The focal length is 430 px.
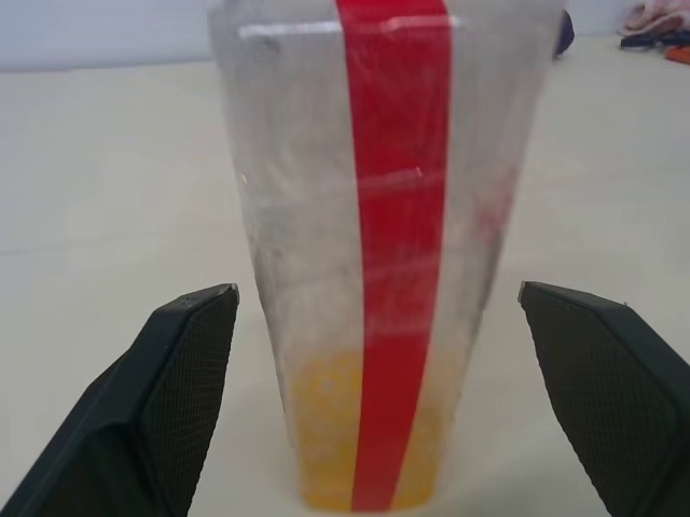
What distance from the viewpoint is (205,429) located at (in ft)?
0.261

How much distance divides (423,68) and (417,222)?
0.024m

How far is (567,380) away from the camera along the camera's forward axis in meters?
0.083

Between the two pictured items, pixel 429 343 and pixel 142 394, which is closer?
pixel 142 394

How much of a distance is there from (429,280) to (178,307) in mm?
46

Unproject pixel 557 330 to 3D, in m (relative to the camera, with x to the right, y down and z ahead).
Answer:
(0.044, 0.014, 0.087)

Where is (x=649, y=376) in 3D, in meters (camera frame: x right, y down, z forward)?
(0.044, 0.017, 0.061)

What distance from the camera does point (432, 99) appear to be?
2.57 inches

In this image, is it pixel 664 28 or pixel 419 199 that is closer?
pixel 419 199

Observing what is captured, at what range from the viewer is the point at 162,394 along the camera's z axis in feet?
0.204

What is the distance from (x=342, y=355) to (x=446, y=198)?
3.5 cm

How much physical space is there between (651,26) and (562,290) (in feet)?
2.408

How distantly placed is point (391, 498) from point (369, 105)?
10.2 centimetres

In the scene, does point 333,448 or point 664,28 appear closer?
point 333,448

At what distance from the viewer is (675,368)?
62 mm

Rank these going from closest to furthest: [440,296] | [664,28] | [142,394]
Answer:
[142,394] < [440,296] < [664,28]

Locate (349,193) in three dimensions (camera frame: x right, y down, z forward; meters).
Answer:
(0.001, -0.011, 0.069)

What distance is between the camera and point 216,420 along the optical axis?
0.289 feet

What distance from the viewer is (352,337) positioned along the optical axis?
7.7 centimetres

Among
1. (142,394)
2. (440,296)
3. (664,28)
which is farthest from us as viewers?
(664,28)

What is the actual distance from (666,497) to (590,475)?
15mm

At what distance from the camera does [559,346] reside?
8.7 cm

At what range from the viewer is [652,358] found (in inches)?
2.51
